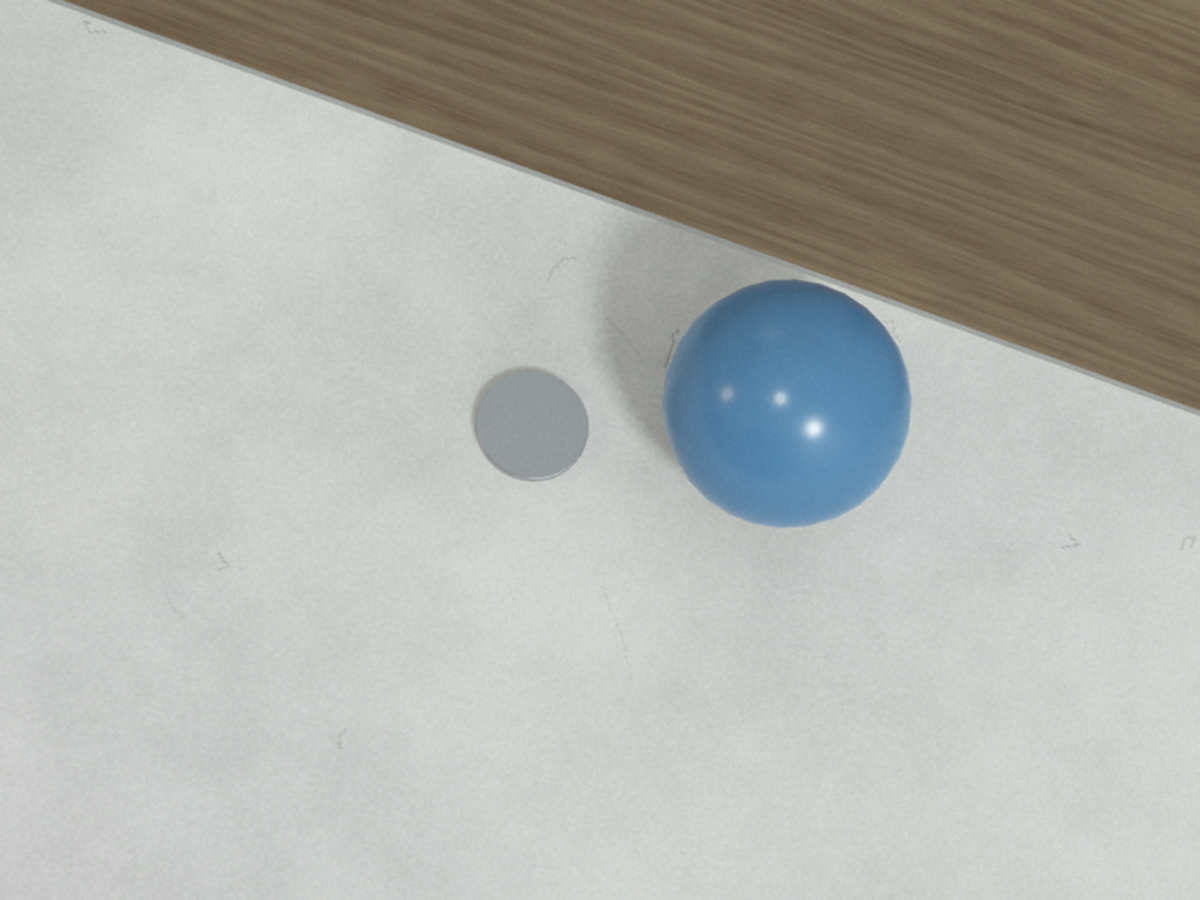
> Confirm or deny: the coin is wider than 0.8 cm.
a) No
b) Yes
b)
> Does the ball measure less than 8.6 cm from side to side?
a) Yes
b) No
a)
> What distance is the ball from the camera at?
a) 246.2 cm
b) 86.2 cm
c) 51.0 cm
d) 145.6 cm
c)
